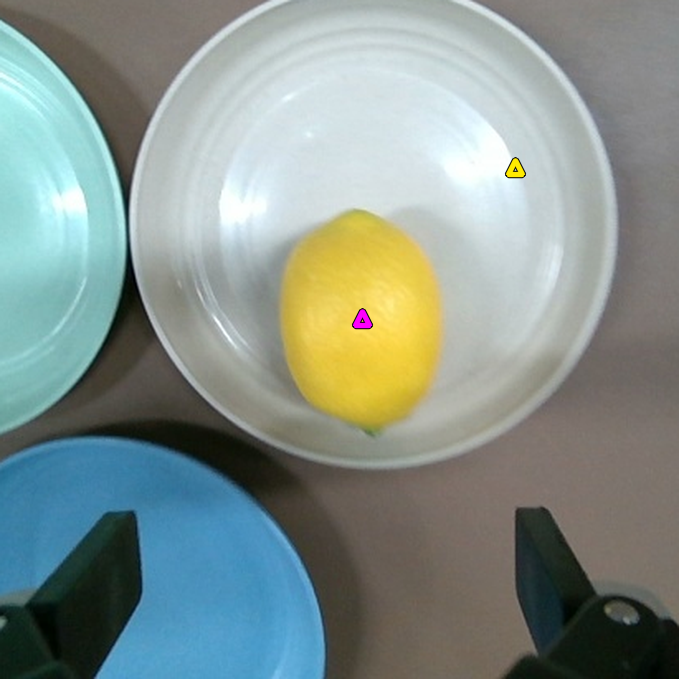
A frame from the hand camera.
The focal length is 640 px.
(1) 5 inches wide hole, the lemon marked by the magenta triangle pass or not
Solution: Yes
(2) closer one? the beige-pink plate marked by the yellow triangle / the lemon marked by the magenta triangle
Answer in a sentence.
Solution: Of the beige-pink plate marked by the yellow triangle and the lemon marked by the magenta triangle, nearest the camera position is the lemon.
